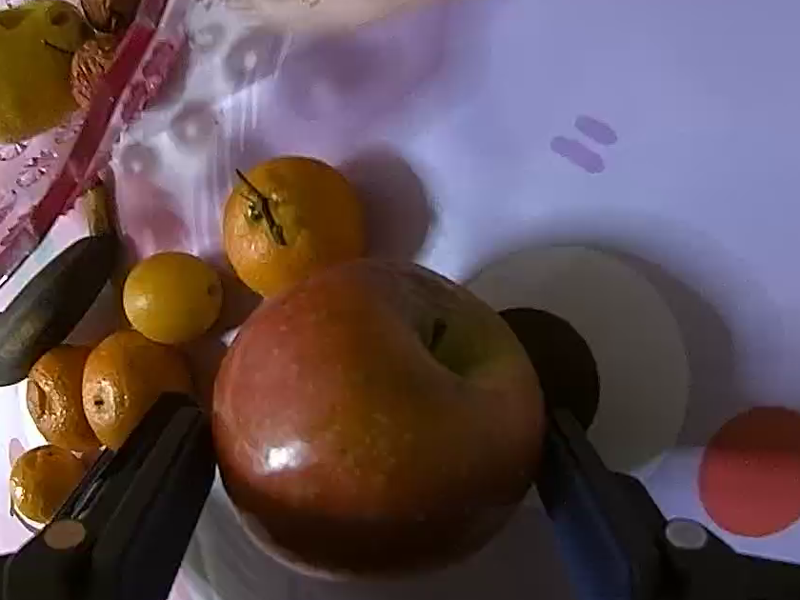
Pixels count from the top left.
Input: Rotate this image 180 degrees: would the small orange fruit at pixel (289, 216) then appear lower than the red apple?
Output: yes
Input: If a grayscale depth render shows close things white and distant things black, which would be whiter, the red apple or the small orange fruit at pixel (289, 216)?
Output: the red apple
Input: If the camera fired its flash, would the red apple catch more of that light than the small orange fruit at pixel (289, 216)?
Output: yes
